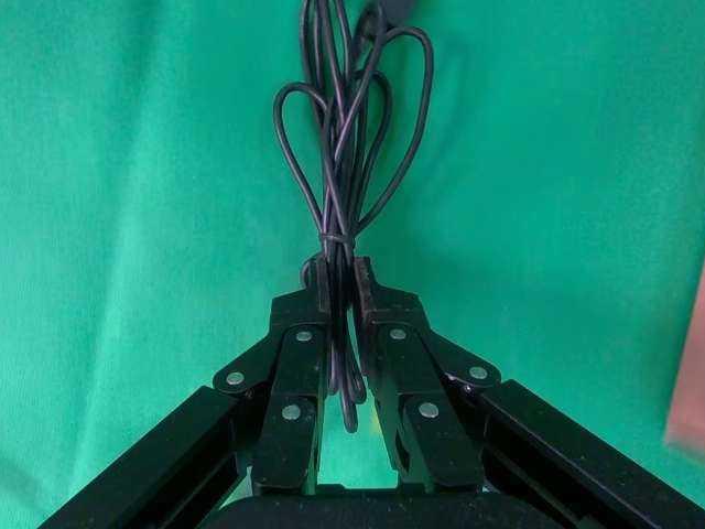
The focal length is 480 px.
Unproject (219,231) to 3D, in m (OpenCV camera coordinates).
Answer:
(-0.046, -0.011, 0.164)

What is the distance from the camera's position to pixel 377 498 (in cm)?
6.7

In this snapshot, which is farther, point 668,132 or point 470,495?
point 668,132

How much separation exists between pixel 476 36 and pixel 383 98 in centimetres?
4.5

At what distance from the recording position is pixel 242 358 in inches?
4.16

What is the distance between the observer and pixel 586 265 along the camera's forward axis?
213mm

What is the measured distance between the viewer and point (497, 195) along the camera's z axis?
19.5cm

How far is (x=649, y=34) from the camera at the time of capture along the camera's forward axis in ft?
0.683

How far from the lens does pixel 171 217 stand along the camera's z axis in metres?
0.159

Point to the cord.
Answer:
(342,144)

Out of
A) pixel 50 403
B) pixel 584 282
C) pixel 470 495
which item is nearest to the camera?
pixel 470 495

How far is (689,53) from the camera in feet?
0.706

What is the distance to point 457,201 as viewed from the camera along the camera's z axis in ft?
0.626

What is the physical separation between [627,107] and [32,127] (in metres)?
0.226

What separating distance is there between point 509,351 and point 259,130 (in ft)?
0.441

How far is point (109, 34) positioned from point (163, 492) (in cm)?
14.1

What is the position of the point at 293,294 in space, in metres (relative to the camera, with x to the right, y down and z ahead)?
(-0.017, 0.009, 0.136)

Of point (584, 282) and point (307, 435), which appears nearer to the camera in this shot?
point (307, 435)
